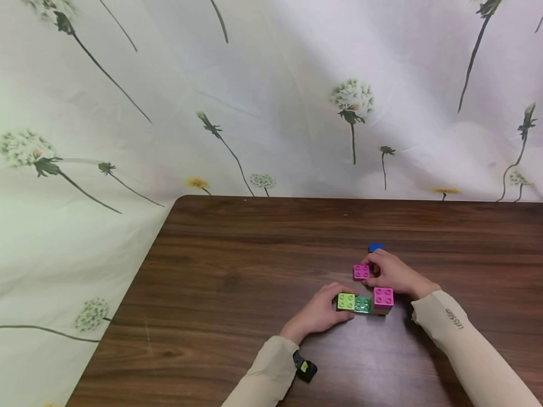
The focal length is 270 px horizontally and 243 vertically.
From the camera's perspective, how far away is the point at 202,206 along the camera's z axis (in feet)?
2.560

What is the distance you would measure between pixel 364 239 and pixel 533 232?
1.248ft

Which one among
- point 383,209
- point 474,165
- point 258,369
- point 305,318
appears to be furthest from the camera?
point 383,209

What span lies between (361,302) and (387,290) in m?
0.086

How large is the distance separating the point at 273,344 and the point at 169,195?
496 mm

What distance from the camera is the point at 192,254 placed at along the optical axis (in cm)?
67.5

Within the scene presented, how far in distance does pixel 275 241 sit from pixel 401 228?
0.305m

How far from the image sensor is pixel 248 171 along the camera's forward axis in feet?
2.167

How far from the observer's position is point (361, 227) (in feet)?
2.079

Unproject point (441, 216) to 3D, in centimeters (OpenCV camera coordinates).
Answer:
(41.3, 3.7, 61.0)

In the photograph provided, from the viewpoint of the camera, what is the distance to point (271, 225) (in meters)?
0.695

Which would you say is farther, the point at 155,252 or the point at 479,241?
the point at 155,252

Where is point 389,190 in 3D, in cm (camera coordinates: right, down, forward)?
(29.3, -3.7, 64.3)

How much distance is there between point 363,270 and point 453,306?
183mm

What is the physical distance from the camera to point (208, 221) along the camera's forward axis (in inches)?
29.27

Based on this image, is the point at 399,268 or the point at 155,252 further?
the point at 155,252

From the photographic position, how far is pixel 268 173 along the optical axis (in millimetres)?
663

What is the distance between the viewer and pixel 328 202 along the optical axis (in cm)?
69.3

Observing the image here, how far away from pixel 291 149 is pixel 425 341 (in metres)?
0.490

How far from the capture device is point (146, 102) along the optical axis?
0.516 metres

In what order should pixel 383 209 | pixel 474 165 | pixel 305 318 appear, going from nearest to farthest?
1. pixel 305 318
2. pixel 474 165
3. pixel 383 209

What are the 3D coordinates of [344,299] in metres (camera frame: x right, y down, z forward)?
(0.138, 0.203, 0.501)

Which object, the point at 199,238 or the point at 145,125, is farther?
the point at 199,238
